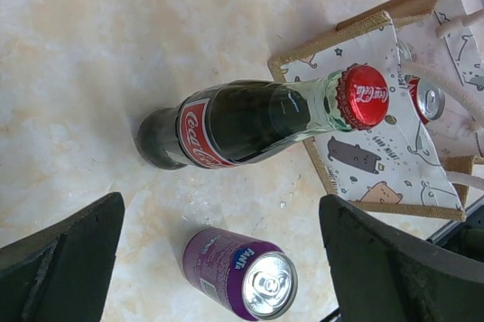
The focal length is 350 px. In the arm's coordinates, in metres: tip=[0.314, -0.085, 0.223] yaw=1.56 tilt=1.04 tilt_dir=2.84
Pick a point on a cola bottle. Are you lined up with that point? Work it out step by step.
Cola bottle: pixel (239, 122)
Where the gripper would land if it went straight down: (126, 198)
Offset right in the picture ≈ 0.031 m
Offset up in the picture ≈ 0.045 m
Picture right, in the arm's axes = (cos(yaw), sin(yaw)) = (cos(1.56), sin(1.56)) = (0.011, 1.000)
Picture up, in the arm's axes = (-sin(yaw), cos(yaw)) = (-1.000, 0.011)
Move = offset right * picture right + offset up * picture up = 0.031 * (0.011, 1.000) + 0.045 * (-1.000, 0.011) = (-0.045, 0.031) m
New position = tip + move = (0.314, -0.085) + (-0.045, 0.031) = (0.269, -0.054) m
Length of the move = sqrt((-0.045)^2 + 0.031^2) = 0.055 m
Lined up (within 0.02 m)? 0.055 >= 0.02, so no
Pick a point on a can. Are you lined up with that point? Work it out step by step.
Can: pixel (242, 271)
Where the gripper would land if it went straight down: (126, 198)
Offset right in the picture ≈ 0.070 m
Offset up in the picture ≈ -0.054 m
Picture right, in the arm's axes = (cos(yaw), sin(yaw)) = (cos(1.56), sin(1.56)) = (0.011, 1.000)
Picture up, in the arm's axes = (-sin(yaw), cos(yaw)) = (-1.000, 0.011)
Move = offset right * picture right + offset up * picture up = 0.070 * (0.011, 1.000) + (-0.054) * (-1.000, 0.011) = (0.055, 0.069) m
New position = tip + move = (0.314, -0.085) + (0.055, 0.069) = (0.369, -0.016) m
Length of the move = sqrt(0.055^2 + 0.069^2) = 0.088 m
Lined up (within 0.02 m)? 0.088 >= 0.02, so no
